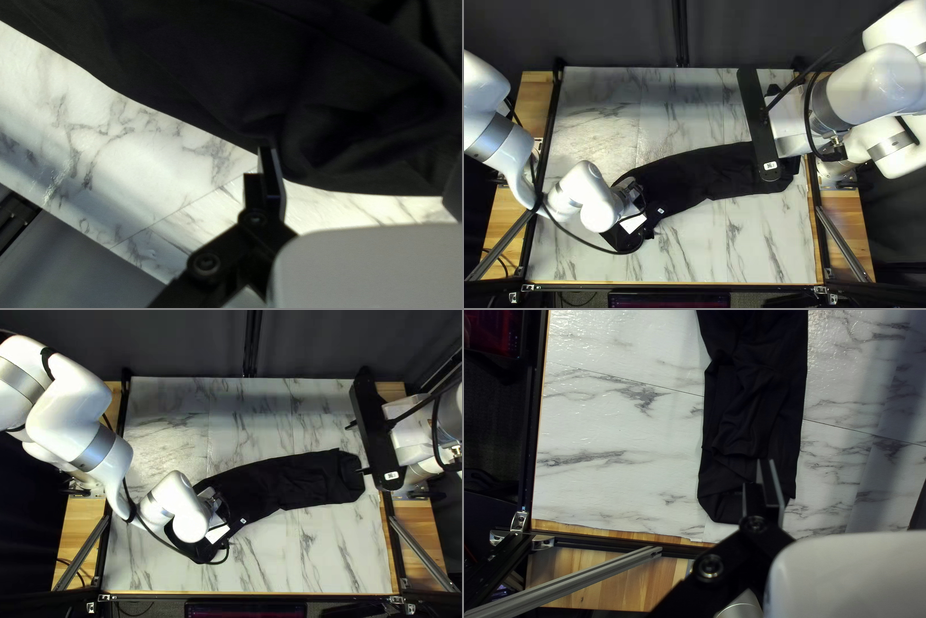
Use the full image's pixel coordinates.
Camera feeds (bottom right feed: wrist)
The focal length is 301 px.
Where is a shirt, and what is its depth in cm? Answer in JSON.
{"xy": [749, 413], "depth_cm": 50.6}
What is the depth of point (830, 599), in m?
0.065
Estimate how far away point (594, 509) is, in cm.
54.4
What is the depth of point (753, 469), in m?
0.565
